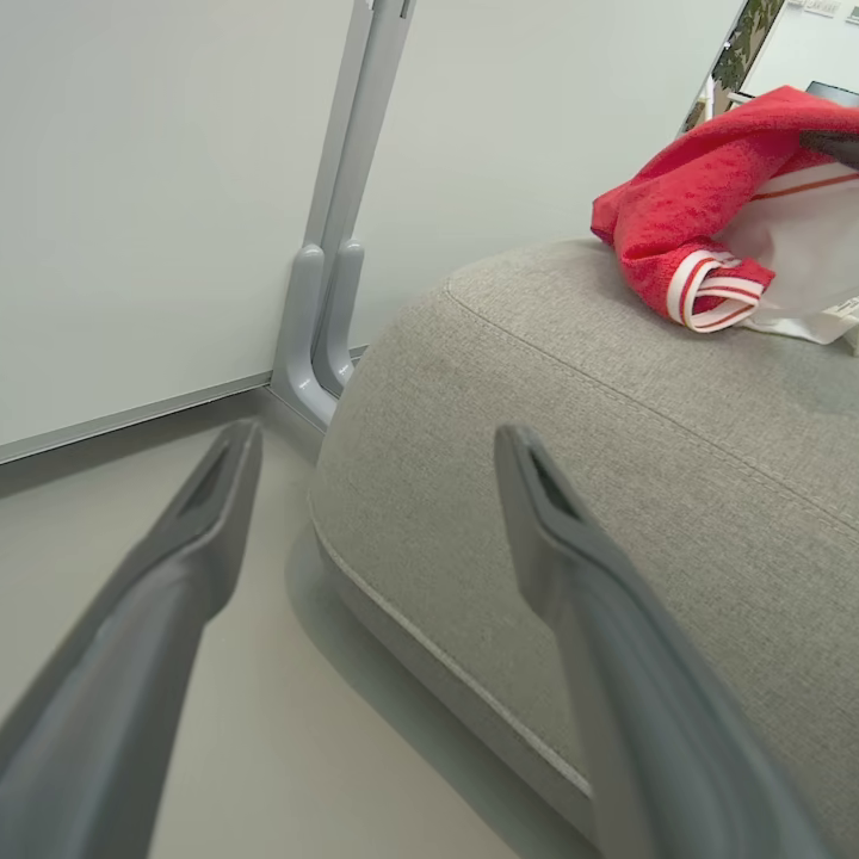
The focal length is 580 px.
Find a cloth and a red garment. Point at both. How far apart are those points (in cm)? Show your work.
Cloth: at (745, 216), depth ≈ 34.7 cm
Red garment: at (660, 218), depth ≈ 34.0 cm
Offset in the image plane ≈ 5.7 cm
Depth offset = 34.7 − 34.0 = 0.7 cm
Total distance = √(offset in the image plane² + depth offset²) = √(5.7² + 0.7²) = 5.7 cm
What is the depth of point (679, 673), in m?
0.061
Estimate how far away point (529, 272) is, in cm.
38.9
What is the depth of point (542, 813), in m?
0.436
